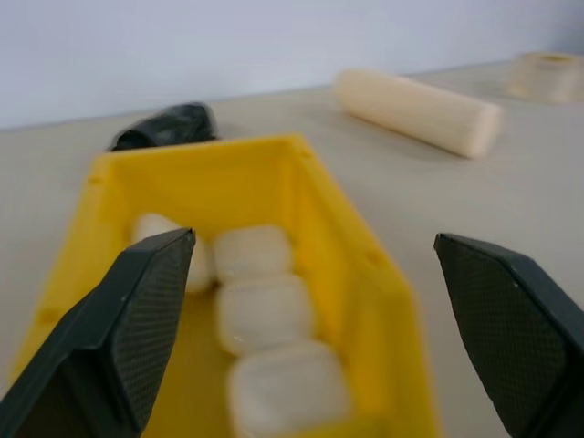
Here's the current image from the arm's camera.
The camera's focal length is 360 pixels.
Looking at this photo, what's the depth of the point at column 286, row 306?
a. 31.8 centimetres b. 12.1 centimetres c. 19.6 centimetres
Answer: c.
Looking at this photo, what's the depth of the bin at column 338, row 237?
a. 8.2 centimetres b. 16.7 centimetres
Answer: b.
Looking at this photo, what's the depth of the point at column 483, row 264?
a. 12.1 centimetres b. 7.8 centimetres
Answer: b.
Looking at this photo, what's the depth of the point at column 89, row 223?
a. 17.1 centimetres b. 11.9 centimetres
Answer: a.
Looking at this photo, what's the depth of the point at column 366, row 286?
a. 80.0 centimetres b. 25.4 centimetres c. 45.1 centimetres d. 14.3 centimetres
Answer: d.
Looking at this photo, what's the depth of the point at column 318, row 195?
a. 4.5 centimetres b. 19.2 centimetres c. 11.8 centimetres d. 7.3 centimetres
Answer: b.
